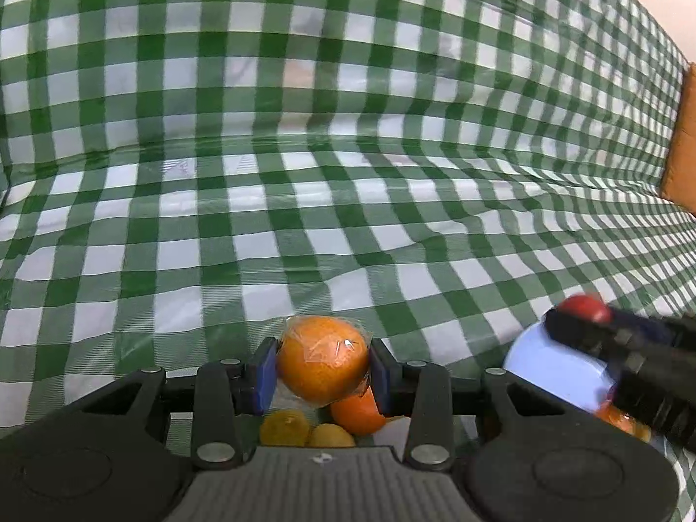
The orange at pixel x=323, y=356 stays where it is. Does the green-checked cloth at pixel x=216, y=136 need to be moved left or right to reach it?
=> Right.
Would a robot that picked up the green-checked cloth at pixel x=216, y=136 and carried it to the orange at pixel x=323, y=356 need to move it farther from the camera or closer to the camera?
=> Closer.
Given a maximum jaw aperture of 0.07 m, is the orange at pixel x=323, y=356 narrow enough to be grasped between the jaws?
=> Yes.
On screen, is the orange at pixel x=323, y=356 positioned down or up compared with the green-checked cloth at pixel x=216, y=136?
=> Down.
